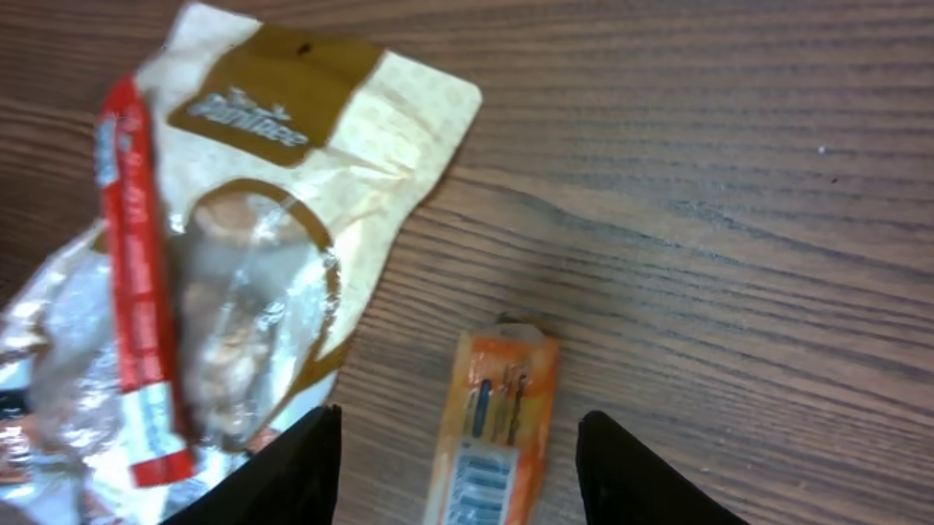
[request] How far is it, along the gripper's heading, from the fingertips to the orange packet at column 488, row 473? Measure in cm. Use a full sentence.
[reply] The orange packet at column 488, row 473 lies ahead of the gripper tips, along the gripper axis, by 1.4 cm.
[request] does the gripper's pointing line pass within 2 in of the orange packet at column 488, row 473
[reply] Yes.
